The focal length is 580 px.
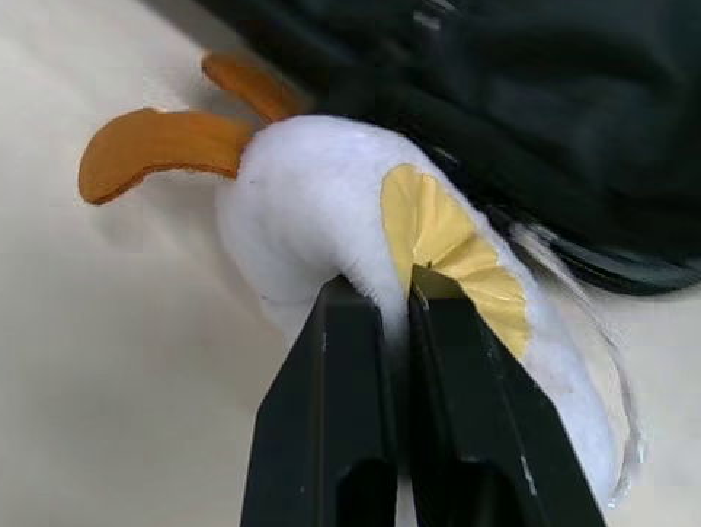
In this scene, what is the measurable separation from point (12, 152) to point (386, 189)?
0.10 m

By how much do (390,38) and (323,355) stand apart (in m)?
0.09

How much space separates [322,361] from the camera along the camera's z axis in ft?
0.23

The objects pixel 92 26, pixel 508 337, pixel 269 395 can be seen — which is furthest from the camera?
pixel 92 26

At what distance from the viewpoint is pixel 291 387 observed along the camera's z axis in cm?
6.9

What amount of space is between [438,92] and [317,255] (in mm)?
61

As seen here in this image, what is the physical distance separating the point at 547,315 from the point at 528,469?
5.8cm

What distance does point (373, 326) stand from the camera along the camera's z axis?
7.4 centimetres

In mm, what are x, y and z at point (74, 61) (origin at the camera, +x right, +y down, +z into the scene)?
(-69, -50, 137)

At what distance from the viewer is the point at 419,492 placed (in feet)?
0.24

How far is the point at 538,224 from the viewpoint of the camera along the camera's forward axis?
0.468 ft

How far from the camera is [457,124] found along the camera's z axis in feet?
0.43

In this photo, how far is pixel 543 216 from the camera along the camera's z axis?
14.0 centimetres

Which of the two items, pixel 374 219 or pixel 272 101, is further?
pixel 272 101

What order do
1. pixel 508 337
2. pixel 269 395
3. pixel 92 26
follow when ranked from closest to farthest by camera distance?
1. pixel 269 395
2. pixel 508 337
3. pixel 92 26

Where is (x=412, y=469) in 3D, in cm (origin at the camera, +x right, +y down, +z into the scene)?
(0.8, 2.6, 7.5)

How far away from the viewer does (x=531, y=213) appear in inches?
5.52

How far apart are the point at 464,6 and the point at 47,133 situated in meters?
0.10

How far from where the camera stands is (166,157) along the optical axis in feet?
0.33

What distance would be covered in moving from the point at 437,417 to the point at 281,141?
0.179 feet

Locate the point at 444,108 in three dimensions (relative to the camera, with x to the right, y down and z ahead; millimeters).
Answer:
(21, -36, 130)

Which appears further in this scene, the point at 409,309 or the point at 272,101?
the point at 272,101

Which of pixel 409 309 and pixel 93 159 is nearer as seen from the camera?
pixel 409 309
